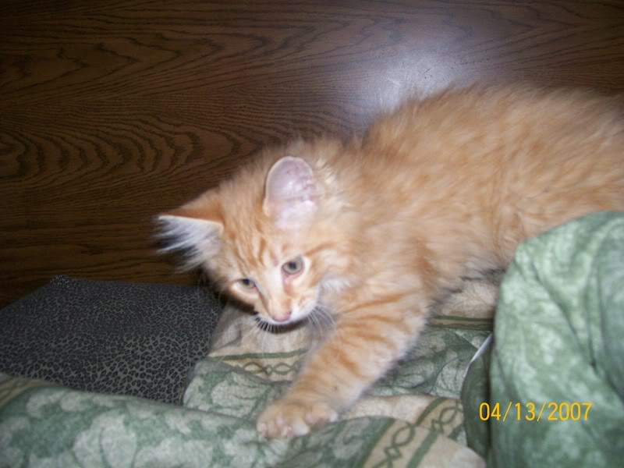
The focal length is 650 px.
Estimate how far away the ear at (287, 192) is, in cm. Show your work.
Edge pixels: (290, 156), (290, 229)
Actual span ≈ 5.5 cm
Span in pixels = 229 − 156 = 73 px
Distance = focal length × actual span / span in pixels = 650 × 5.5 / 73 = 49.0 cm
